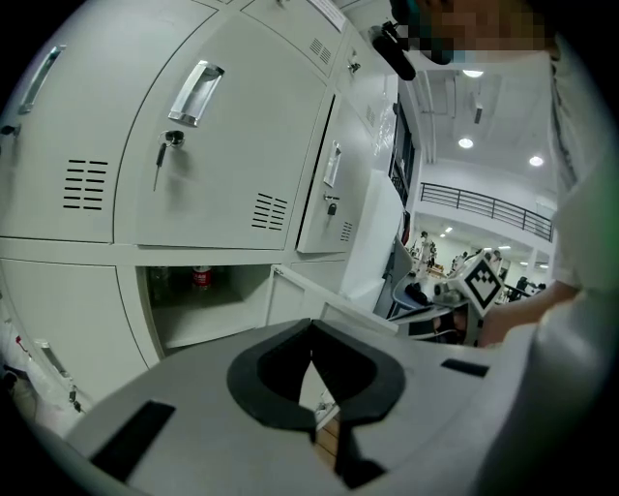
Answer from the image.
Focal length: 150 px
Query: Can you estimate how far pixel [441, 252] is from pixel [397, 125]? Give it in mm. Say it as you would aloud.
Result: Four thousand nine hundred twenty-one millimetres.
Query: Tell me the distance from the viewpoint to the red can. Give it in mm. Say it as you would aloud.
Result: Four hundred fourteen millimetres.
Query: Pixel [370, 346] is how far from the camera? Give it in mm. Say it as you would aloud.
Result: Sixty-one millimetres.
